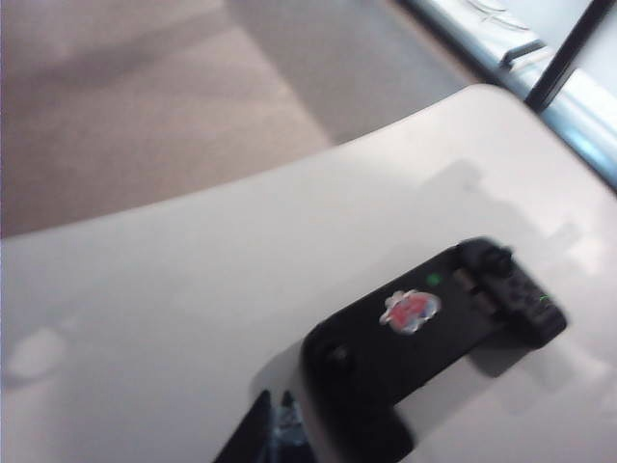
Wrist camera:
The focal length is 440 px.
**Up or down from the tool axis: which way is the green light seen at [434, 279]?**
down

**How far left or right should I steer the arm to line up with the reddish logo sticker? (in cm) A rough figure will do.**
right by 8

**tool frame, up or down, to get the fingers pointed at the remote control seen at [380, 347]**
down

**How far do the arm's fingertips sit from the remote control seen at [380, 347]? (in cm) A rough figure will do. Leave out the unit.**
26

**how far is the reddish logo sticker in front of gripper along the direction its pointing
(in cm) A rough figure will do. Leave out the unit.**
22

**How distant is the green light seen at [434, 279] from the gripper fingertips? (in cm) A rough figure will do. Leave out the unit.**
31

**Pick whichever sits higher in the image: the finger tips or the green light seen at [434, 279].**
the green light seen at [434, 279]

